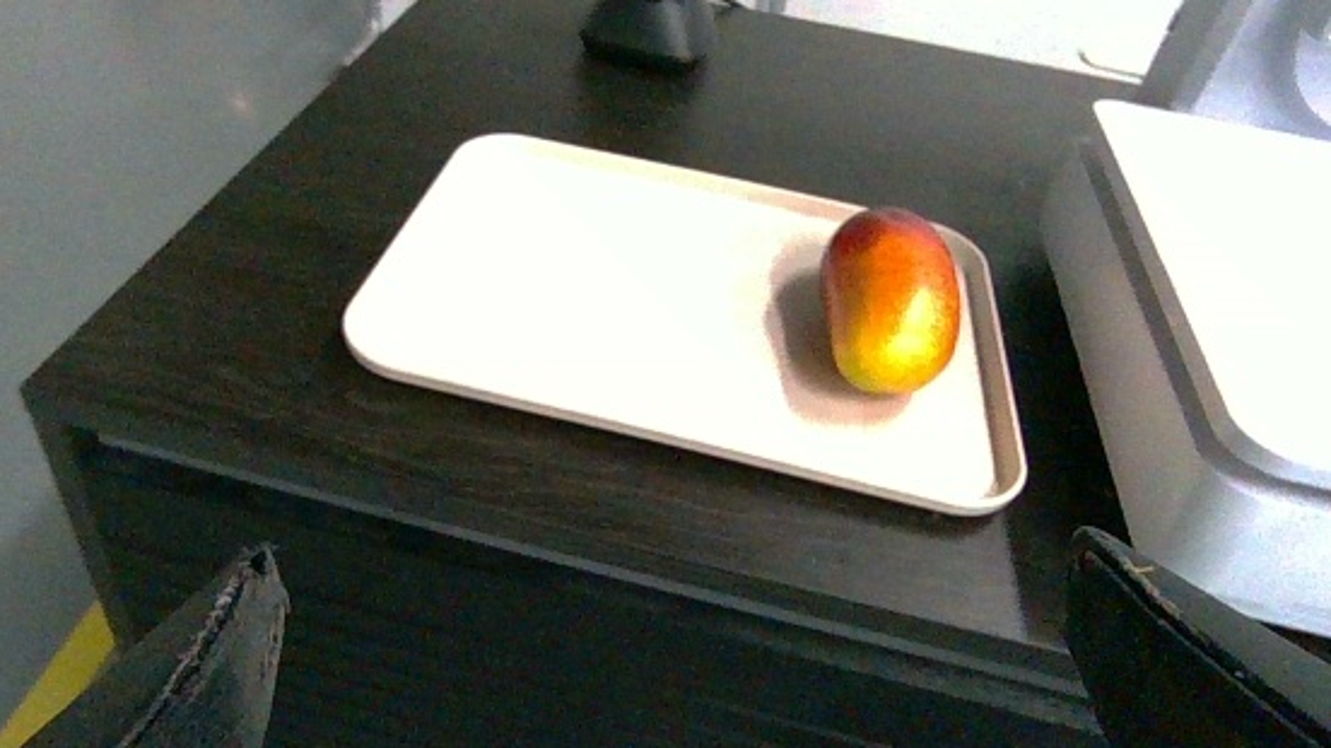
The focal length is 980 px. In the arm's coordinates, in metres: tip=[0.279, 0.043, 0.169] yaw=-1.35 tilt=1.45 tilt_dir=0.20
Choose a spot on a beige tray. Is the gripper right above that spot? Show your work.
Beige tray: at (584, 288)
Where the gripper would land: below the picture
Error right in the picture ≈ 0.021 m
Error up in the picture ≈ 0.341 m
Picture right, in the arm's axes = (cos(yaw), sin(yaw)) = (cos(-1.35), sin(-1.35)) = (0.219, -0.976)
Picture up, in the arm's axes = (-sin(yaw), cos(yaw)) = (0.976, 0.219)
Move = error right × picture right + error up × picture up = 0.021 × (0.219, -0.976) + 0.341 × (0.976, 0.219) = (0.337, 0.054) m
Target = tip + move = (0.279, 0.043) + (0.337, 0.054) = (0.616, 0.097) m
Distance to move = √(0.337² + 0.054²) = 0.341 m
Lined up (within 0.02 m)? 0.341 ≥ 0.02, so no
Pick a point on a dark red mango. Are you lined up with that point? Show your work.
Dark red mango: at (890, 300)
Where the gripper would land: below the picture
Error right in the picture ≈ 0.150 m
Error up in the picture ≈ 0.283 m
Picture right, in the arm's axes = (cos(yaw), sin(yaw)) = (cos(-1.35), sin(-1.35)) = (0.219, -0.976)
Picture up, in the arm's axes = (-sin(yaw), cos(yaw)) = (0.976, 0.219)
Move = error right × picture right + error up × picture up = 0.150 × (0.219, -0.976) + 0.283 × (0.976, 0.219) = (0.309, -0.084) m
Target = tip + move = (0.279, 0.043) + (0.309, -0.084) = (0.588, -0.041) m
Distance to move = √(0.309² + (-0.084)²) = 0.320 m
Lined up (within 0.02 m)? 0.320 ≥ 0.02, so no
